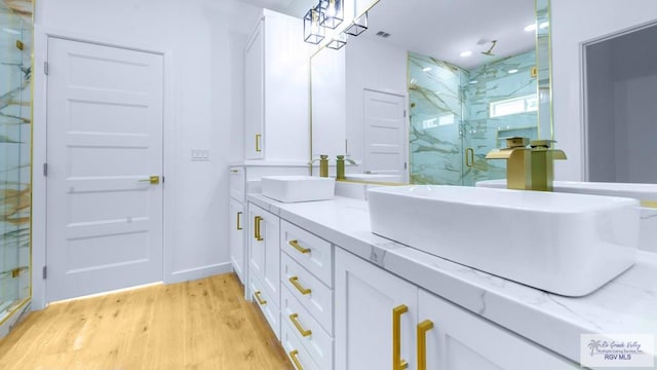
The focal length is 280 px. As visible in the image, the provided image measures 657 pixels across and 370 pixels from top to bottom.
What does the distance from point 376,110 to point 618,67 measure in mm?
934

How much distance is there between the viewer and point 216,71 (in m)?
2.51

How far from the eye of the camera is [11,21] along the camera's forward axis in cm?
177

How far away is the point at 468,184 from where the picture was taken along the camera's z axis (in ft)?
3.40

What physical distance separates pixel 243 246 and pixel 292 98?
1.19m

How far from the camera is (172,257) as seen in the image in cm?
236

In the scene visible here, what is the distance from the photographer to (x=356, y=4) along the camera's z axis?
5.74 ft

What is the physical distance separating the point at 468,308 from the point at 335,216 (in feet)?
2.22

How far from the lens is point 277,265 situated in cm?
134

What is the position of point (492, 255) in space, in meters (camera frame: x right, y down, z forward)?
(0.28, 0.12, 0.49)

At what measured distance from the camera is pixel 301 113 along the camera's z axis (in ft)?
7.55

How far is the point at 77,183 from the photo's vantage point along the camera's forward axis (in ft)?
6.76

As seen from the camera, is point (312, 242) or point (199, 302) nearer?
point (312, 242)

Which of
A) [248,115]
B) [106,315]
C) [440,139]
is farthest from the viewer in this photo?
[248,115]

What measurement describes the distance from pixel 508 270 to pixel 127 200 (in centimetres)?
255

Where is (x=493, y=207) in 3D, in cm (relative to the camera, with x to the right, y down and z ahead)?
(28, 4, 48)

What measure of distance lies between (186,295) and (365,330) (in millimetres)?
1884

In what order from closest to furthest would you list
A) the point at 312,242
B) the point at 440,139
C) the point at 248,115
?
the point at 312,242 < the point at 440,139 < the point at 248,115

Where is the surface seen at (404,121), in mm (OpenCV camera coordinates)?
(360, -297, 1336)

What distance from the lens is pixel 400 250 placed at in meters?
0.63

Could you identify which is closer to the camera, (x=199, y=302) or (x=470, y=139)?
(x=470, y=139)

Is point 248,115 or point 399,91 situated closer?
point 399,91

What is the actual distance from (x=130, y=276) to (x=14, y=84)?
58.5 inches
